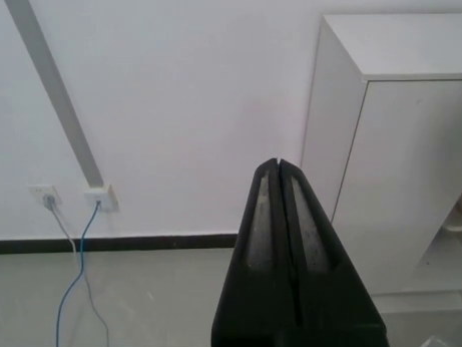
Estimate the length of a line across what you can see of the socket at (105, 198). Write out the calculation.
True span ~ 7.7 cm
Opposite edges: (88, 202), (115, 197)
Span in the image = sqrt((115 - 88)**2 + (202 - 197)**2) = 27 px
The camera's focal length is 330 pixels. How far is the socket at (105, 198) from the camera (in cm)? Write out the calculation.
Depth = focal length * true span / span in the image = 330 * 7.7 / 27 = 94.1 cm
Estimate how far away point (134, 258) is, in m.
1.103
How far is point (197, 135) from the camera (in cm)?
82.2
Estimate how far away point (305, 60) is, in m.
0.704
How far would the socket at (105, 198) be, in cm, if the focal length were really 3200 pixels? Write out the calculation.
Depth = focal length * true span / span in the image = 3200 * 7.7 / 27 = 912.6 cm
